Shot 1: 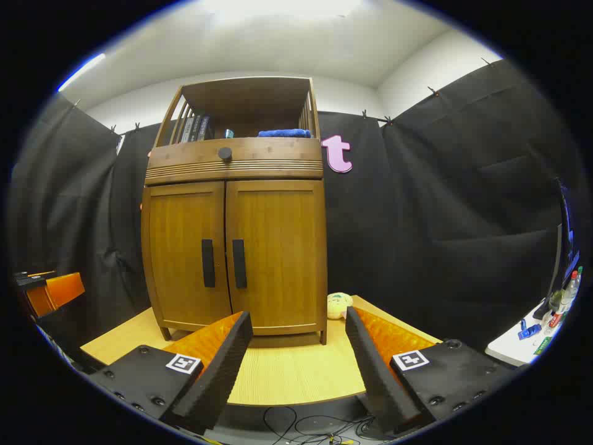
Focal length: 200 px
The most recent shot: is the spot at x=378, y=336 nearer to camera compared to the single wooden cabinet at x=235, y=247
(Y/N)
Y
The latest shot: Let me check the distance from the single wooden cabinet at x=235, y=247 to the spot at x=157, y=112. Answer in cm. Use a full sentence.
The 3D distance between the single wooden cabinet at x=235, y=247 and the spot at x=157, y=112 comes to 213.0 cm.
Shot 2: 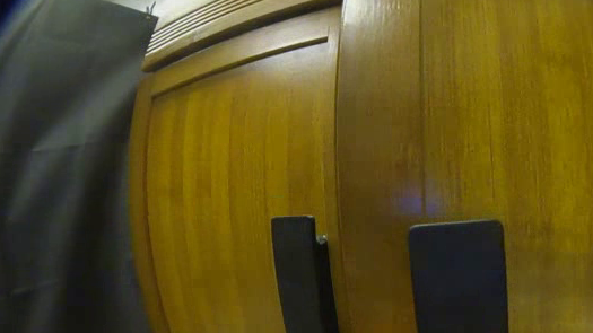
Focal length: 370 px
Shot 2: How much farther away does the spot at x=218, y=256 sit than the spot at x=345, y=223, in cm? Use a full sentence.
Relative to the spot at x=345, y=223, the spot at x=218, y=256 is further back by 14.6 cm.
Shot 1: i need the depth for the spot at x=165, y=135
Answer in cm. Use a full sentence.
The spot at x=165, y=135 appears at a camera distance of 56.1 cm.
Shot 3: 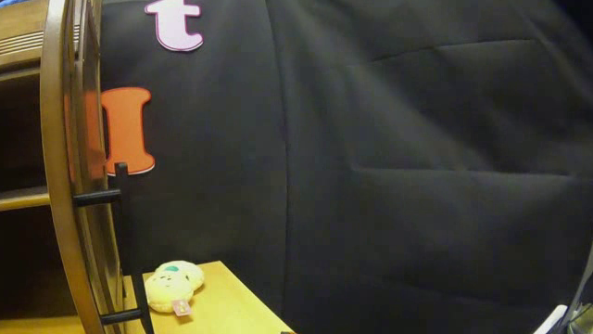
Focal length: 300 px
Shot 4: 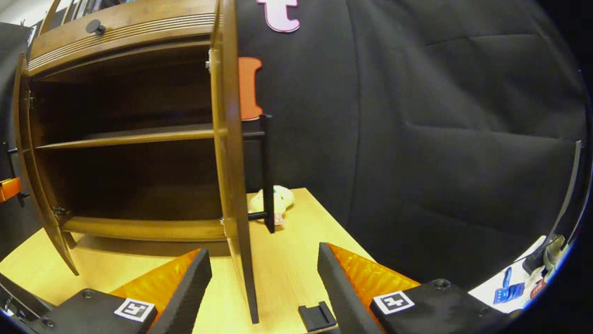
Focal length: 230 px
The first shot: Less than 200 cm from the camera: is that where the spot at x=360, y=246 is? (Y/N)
Y
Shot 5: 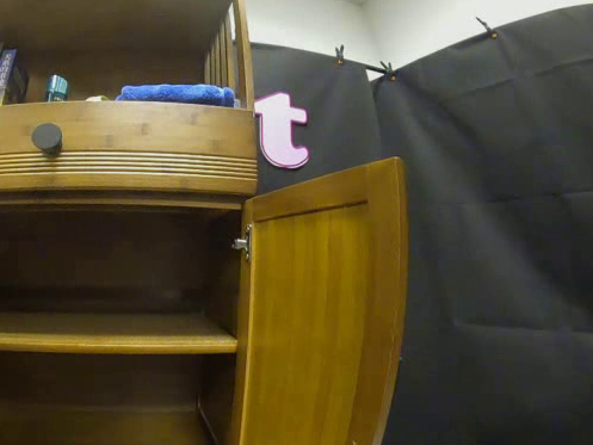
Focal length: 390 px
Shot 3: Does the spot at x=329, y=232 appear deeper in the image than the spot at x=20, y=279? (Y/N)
Y
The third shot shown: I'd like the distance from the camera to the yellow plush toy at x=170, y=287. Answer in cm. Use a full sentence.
Seen from the camera, the yellow plush toy at x=170, y=287 lies at a depth of 64.6 cm.
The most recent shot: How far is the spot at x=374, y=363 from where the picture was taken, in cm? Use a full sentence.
In camera coordinates, the spot at x=374, y=363 has a depth of 28.6 cm.
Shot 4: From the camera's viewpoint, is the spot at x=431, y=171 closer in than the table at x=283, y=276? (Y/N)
N
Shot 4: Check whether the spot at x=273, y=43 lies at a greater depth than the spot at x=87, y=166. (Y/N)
Y
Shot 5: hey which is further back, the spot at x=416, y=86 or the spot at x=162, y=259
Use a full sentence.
Of the spot at x=416, y=86 and the spot at x=162, y=259, the one with the larger depth is the spot at x=416, y=86.
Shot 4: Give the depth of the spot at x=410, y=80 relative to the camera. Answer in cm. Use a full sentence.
The picture puts the spot at x=410, y=80 at a depth of 79.1 cm.
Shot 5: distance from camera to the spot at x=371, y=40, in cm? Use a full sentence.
In camera coordinates, the spot at x=371, y=40 has a depth of 174.4 cm.
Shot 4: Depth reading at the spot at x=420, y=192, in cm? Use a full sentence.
Judging by eye, the spot at x=420, y=192 is 81.7 cm from the camera.
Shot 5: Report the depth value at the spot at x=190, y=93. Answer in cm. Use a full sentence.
Relative to the camera, the spot at x=190, y=93 sits at a depth of 56.7 cm.
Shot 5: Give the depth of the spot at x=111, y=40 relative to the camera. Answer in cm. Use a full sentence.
The z-distance from the camera to the spot at x=111, y=40 is 77.1 cm.
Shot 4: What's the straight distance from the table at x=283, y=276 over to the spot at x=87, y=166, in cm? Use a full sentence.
The estimated distance from the spot at x=87, y=166 to the table at x=283, y=276 is 82.0 cm.
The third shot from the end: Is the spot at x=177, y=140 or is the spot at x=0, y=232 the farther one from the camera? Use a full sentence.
From the camera's viewpoint, the farther of the spot at x=177, y=140 and the spot at x=0, y=232 is the spot at x=177, y=140.
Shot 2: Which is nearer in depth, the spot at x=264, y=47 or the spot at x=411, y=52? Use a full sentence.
For the spot at x=264, y=47 versus the spot at x=411, y=52, closer to the camera is the spot at x=411, y=52.
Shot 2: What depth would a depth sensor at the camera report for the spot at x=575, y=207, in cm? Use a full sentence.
The camera sees the spot at x=575, y=207 at a depth of 13.7 cm.
